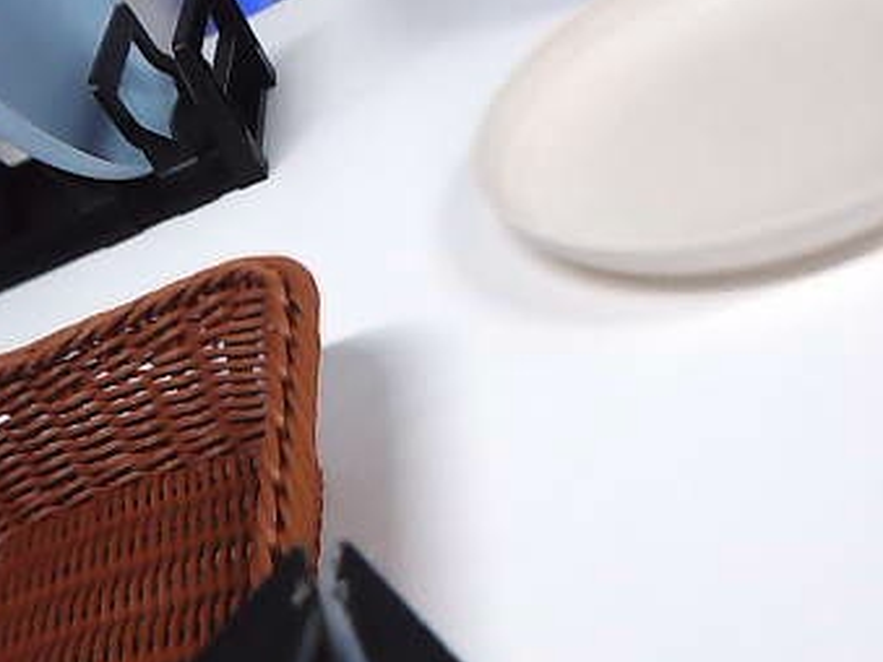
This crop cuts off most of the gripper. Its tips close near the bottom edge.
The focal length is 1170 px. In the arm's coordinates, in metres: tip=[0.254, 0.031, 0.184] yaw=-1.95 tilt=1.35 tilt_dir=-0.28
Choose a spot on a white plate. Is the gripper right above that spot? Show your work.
White plate: pixel (785, 84)
Going straight down, the gripper lands: below the image
Offset right in the image ≈ 0.125 m
Offset up in the image ≈ 0.326 m
Image right, in the arm's axes = (cos(yaw), sin(yaw)) = (cos(-1.95), sin(-1.95)) = (-0.370, -0.929)
Image up, in the arm's axes = (-sin(yaw), cos(yaw)) = (0.929, -0.370)
Move = offset right × image right + offset up × image up = 0.125 × (-0.370, -0.929) + 0.326 × (0.929, -0.370) = (0.257, -0.237) m
New position = tip + move = (0.254, 0.031) + (0.257, -0.237) = (0.511, -0.206) m
Distance to move = √(0.257² + (-0.237)²) = 0.350 m
Lined up (within 0.02 m)? 0.350 ≥ 0.02, so no
